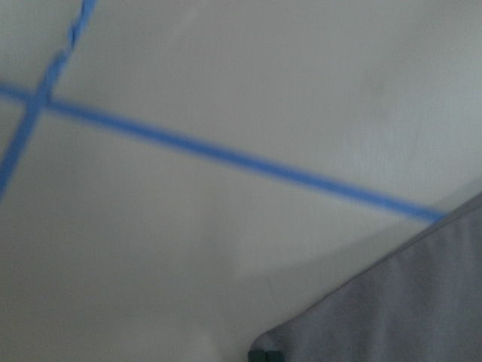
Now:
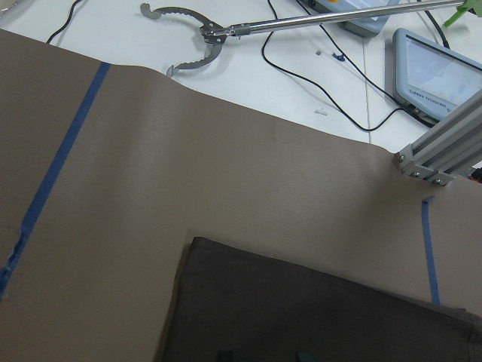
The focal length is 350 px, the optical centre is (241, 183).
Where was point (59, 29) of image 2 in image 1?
out of view
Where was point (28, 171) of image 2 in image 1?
out of view
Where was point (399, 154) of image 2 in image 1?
out of view
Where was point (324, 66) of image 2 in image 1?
out of view
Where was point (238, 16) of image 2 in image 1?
out of view
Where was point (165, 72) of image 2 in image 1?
out of view
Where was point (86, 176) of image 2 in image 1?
out of view
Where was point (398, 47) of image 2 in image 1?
out of view
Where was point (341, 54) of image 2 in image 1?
out of view
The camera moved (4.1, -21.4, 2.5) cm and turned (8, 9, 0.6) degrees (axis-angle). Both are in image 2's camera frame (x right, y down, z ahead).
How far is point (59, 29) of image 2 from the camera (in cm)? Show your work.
Match in image 1: out of view, so can't triangulate
Depth by eye ≈ 51.8 cm
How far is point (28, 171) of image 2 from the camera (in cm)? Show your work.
Match in image 1: out of view, so can't triangulate
Depth by eye ≈ 30.5 cm
